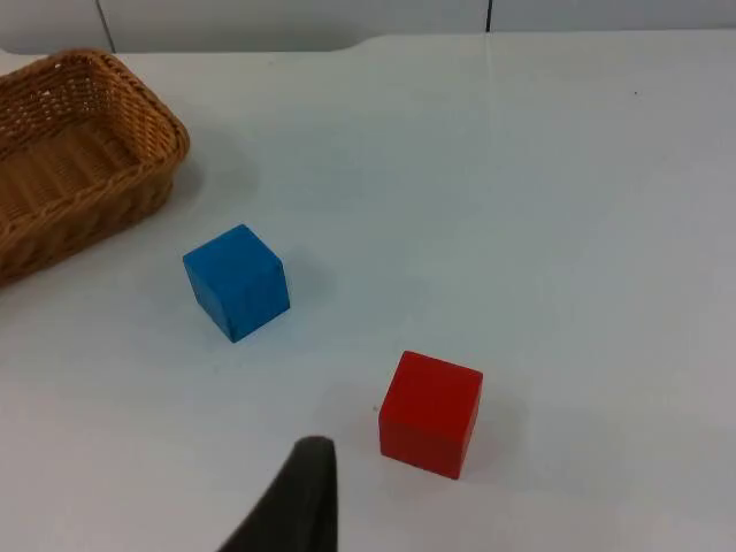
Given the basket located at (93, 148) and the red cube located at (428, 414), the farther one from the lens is the basket.
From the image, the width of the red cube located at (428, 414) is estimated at 5 cm.
